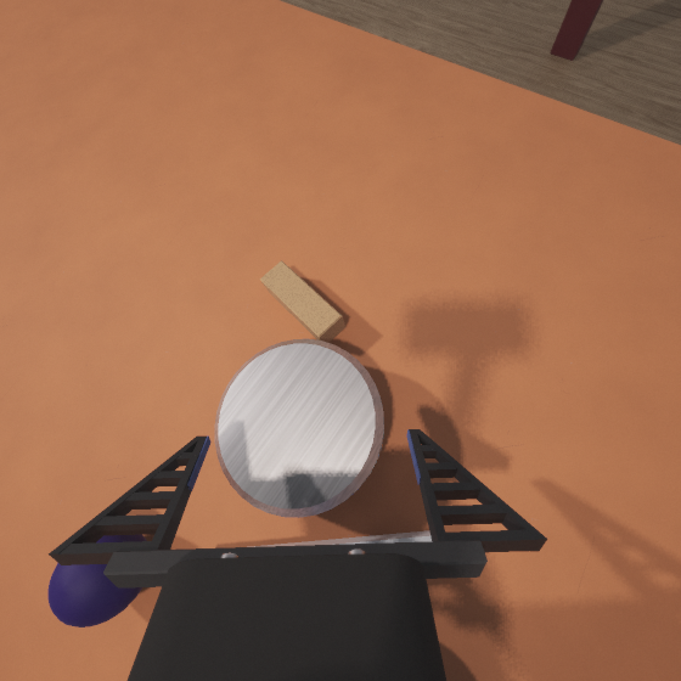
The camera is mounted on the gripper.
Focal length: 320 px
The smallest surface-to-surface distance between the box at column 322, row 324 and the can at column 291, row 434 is 0.5 centimetres.
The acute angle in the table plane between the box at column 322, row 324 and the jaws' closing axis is 48°.
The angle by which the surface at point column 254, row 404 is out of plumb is 90°.
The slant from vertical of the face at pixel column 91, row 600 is 54°.
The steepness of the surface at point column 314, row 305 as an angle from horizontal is 0°.
